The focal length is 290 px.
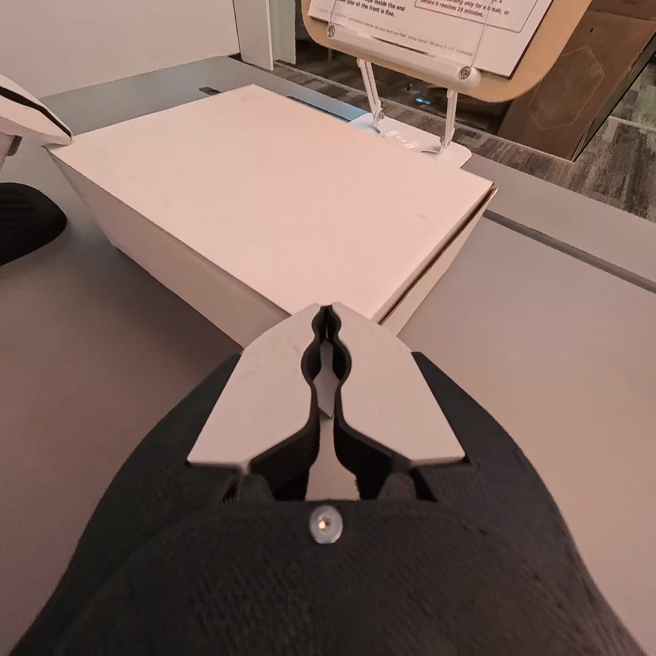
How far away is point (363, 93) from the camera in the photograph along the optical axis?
8.600ft

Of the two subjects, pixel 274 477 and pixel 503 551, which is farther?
pixel 274 477

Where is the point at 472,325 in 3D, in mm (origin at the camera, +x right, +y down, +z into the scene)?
(152, -2, 298)

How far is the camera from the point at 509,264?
35.4 centimetres

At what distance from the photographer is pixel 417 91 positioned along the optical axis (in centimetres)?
275.8

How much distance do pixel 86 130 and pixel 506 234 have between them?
2.157 feet

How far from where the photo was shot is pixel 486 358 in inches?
10.93

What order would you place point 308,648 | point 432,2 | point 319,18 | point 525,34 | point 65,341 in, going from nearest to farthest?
point 308,648
point 65,341
point 525,34
point 432,2
point 319,18

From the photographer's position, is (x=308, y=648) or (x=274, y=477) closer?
(x=308, y=648)

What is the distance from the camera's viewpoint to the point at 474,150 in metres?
2.091

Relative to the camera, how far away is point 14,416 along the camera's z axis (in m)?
0.220

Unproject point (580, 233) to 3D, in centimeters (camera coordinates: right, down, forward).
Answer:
(35.8, -13.4, 40.1)

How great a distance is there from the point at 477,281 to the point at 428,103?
3.052 meters

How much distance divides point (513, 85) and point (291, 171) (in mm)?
285

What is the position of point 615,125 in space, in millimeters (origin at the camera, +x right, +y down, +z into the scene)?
(2641, -1856, 2579)

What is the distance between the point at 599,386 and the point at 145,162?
0.443m

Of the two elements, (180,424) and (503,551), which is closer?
(503,551)

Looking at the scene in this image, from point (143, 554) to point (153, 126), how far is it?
33.2 centimetres

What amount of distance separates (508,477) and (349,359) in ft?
0.164

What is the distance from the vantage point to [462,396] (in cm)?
7.9

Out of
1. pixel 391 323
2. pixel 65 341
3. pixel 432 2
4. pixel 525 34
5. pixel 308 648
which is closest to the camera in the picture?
pixel 308 648

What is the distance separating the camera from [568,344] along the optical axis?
29.3cm

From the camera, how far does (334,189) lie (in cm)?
22.6
